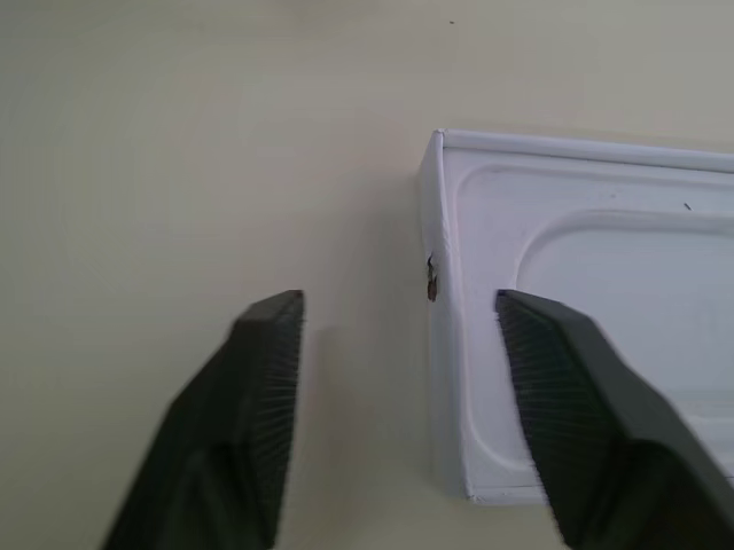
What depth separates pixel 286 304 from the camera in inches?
3.44

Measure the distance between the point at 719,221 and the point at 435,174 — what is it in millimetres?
97

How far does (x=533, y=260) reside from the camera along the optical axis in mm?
128

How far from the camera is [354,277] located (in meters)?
0.126

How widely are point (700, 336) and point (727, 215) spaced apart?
0.042m

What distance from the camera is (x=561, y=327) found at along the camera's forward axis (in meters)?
0.073

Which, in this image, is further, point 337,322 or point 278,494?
point 337,322

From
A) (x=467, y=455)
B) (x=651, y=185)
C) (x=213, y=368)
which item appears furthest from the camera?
(x=651, y=185)

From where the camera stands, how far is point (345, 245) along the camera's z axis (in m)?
0.129

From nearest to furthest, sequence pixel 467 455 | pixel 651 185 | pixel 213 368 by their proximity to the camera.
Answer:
pixel 213 368 < pixel 467 455 < pixel 651 185

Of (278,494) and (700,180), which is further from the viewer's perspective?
(700,180)

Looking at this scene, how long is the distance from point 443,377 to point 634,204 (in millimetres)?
82

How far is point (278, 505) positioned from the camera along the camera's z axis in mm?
73

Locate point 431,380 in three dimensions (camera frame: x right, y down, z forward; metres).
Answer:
(0.018, 0.027, 0.117)

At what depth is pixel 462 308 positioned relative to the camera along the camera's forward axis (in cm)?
11.0

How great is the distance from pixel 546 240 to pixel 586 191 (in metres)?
0.020

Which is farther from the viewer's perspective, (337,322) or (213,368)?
(337,322)

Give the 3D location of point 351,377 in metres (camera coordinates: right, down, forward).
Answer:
(-0.002, 0.026, 0.114)

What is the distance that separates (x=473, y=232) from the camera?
0.394ft

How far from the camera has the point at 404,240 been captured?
133 millimetres

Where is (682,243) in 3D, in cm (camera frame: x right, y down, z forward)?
(10.1, -1.0, 14.1)

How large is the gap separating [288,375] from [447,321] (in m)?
0.045
